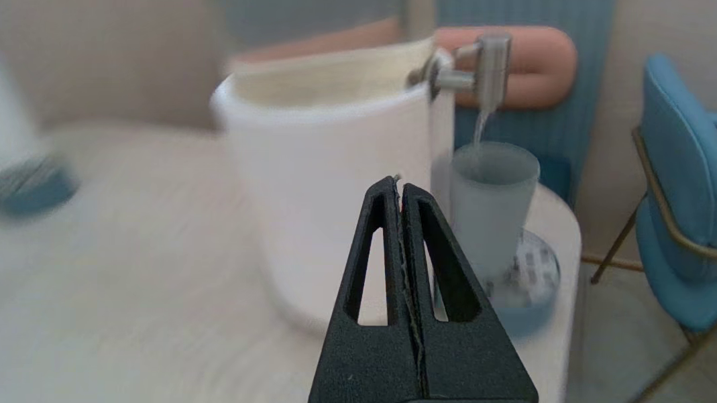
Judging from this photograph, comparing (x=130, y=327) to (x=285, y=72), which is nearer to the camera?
(x=285, y=72)

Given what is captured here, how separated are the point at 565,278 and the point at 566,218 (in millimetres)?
118

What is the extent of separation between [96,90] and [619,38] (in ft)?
4.627

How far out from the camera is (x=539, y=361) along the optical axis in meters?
0.395

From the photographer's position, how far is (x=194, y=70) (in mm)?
1469

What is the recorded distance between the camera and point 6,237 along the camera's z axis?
699 mm

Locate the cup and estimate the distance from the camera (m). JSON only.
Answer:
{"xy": [492, 202], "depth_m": 0.380}

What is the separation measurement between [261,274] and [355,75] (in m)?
0.307

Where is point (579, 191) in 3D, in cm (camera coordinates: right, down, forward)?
(67.7, -3.1, 134.1)

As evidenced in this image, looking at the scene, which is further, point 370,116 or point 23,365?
point 23,365

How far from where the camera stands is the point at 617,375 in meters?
1.162

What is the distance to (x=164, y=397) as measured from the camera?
0.411 metres

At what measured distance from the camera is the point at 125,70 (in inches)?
51.17

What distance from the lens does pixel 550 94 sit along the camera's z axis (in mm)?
1180

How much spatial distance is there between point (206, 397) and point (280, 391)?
0.071 meters

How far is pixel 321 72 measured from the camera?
1.106 feet

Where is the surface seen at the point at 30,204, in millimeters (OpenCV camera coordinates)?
(-568, 5, 749)

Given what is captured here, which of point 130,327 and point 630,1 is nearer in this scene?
point 130,327
